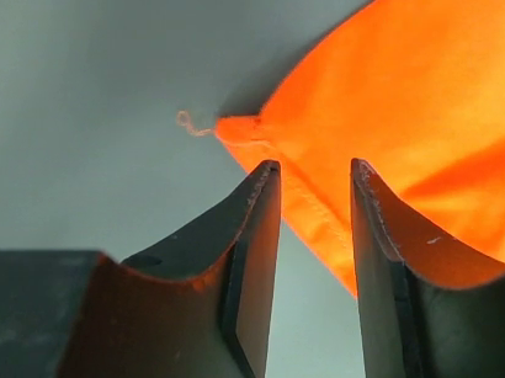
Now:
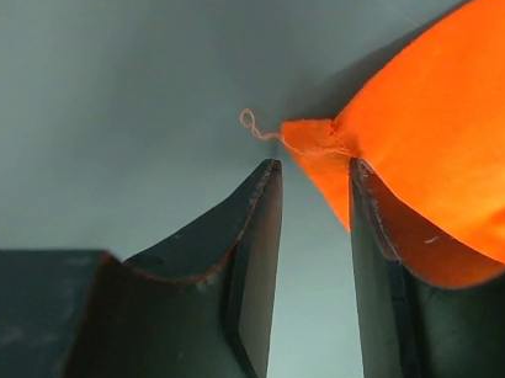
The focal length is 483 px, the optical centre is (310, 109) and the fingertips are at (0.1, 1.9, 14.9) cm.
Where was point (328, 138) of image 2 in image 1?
[254, 131]
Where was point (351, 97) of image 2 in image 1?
[270, 94]
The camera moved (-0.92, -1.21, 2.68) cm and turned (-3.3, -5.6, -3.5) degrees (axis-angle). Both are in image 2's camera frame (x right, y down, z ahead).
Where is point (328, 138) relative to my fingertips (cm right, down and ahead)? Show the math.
Match in image 1: (254, 131)
Lens distortion: small
Corrected for the turn = (254, 131) rotated by (3.3, 5.6, 3.5) degrees = (301, 101)
Disparity in y = 101 - 138 = -37 px
Pixels from centre = 101 - 109 = -8 px
Depth = (focal length · move down - pixels from centre · move ahead) / disparity = (483 · (-1.21) - (-8) · 2.68) / (-37) = (-584.43 - (-21.44)) / (-37) = -562.99 / (-37) = 15.2 cm
Right of the camera = (x - centre x) · depth / focal length = (328 - 310) · 15.2 / 483 = 0.6 cm
Down from the camera = (y - centre y) · depth / focal length = (138 - 109) · 15.2 / 483 = 0.9 cm
From the fingertips = (right, down, depth) - fingertips = (0.6, 0.9, 15.2) - (0.1, 1.9, 14.9) = (0.5, -1.0, 0.3) cm
Between the fingers? maybe
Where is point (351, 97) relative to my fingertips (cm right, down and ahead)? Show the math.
Match in image 1: (270, 94)
Lens distortion: small
Corrected for the turn = (270, 94) rotated by (3.3, 5.6, 3.5) degrees = (319, 65)
Disparity in x = 319 - 351 = -32 px
Pixels from centre = 319 - 310 = 9 px
Depth = (focal length · move right - pixels from centre · move ahead) / disparity = (483 · (-0.92) - 9 · 2.68) / (-32) = (-444.36 - 24.12) / (-32) = -468.48 / (-32) = 14.6 cm
Right of the camera = (x - centre x) · depth / focal length = (351 - 310) · 14.6 / 483 = 1.2 cm
Down from the camera = (y - centre y) · depth / focal length = (97 - 109) · 14.6 / 483 = -0.4 cm
From the fingertips = (right, down, depth) - fingertips = (1.2, -0.4, 14.6) - (0.1, 1.9, 14.9) = (1.1, -2.3, -0.3) cm
Between the fingers? no
